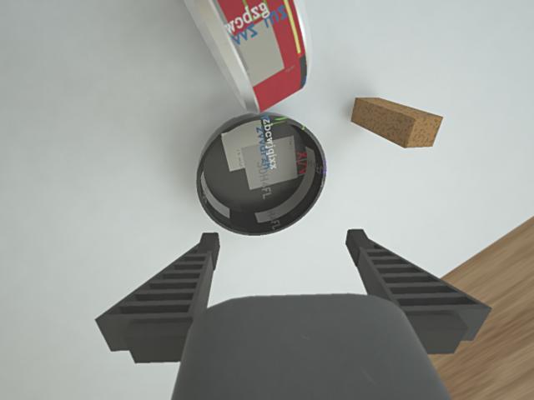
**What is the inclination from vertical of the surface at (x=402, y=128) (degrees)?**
approximately 0°

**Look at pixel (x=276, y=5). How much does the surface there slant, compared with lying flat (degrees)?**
approximately 4°

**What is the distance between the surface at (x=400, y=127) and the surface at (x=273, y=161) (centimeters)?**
approximately 9 centimeters

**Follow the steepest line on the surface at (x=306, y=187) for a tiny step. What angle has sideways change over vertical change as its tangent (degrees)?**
approximately 10°

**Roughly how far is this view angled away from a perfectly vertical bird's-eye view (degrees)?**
approximately 34°

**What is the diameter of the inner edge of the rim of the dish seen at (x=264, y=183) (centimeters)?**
approximately 9 centimeters

